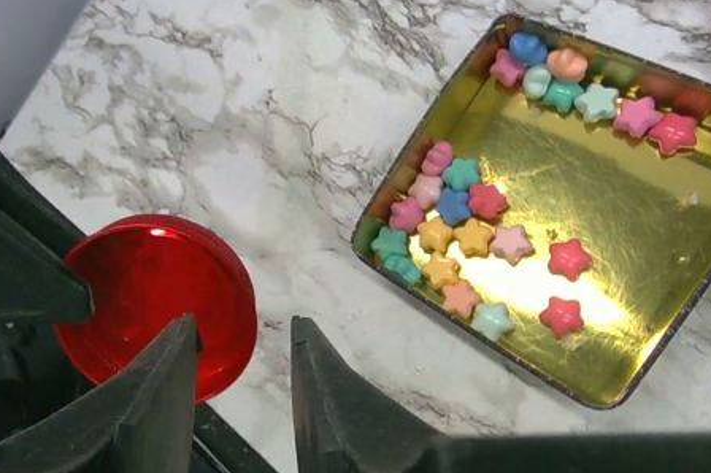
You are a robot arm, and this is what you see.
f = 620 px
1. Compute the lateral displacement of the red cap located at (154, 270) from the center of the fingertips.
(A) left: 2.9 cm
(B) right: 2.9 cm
(A) left: 2.9 cm
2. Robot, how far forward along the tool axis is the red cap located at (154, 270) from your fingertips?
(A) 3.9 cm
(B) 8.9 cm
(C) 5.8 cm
(A) 3.9 cm
